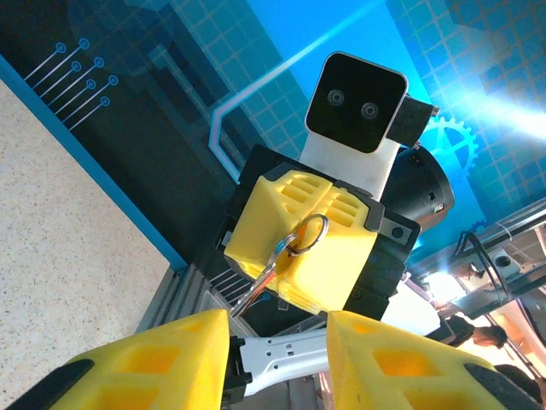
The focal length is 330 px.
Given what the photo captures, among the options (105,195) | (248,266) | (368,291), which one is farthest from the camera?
(105,195)

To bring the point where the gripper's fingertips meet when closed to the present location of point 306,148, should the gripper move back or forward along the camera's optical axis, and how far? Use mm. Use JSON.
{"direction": "forward", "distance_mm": 90}

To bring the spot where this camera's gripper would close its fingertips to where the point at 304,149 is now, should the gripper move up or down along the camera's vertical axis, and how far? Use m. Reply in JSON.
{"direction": "up", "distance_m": 0.065}

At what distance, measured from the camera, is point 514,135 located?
0.632 meters

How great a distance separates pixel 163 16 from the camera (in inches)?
22.32

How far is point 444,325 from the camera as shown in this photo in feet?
1.418

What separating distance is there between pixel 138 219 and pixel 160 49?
0.332m

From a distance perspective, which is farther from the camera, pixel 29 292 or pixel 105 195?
pixel 105 195

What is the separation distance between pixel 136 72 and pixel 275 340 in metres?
0.519

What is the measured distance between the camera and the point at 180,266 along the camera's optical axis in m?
0.731

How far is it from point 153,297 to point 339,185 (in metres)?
0.528

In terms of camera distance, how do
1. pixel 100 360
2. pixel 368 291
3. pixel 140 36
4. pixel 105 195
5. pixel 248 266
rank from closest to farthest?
pixel 100 360 → pixel 248 266 → pixel 368 291 → pixel 140 36 → pixel 105 195

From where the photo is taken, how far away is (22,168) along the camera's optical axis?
19.20 inches

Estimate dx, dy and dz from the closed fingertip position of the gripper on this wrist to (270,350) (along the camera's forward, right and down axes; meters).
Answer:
(0.348, -0.005, 0.160)

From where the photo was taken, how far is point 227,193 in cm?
69.1

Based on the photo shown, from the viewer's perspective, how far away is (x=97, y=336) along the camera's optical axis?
0.451 metres

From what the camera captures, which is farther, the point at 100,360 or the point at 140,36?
the point at 140,36

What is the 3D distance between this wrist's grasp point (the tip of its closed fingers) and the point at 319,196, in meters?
0.056

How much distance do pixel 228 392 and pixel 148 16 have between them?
0.599m

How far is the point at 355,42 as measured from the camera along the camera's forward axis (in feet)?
1.890

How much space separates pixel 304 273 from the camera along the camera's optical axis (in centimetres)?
10.3

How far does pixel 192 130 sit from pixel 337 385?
0.616 metres

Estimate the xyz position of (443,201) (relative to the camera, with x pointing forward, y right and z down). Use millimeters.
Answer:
(233, 120, -2)

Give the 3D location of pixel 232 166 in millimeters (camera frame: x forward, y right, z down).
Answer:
(668, -81, -77)

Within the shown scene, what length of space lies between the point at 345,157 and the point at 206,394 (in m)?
0.135

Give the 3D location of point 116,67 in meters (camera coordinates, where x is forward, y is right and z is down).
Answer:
(0.601, -0.286, -0.249)
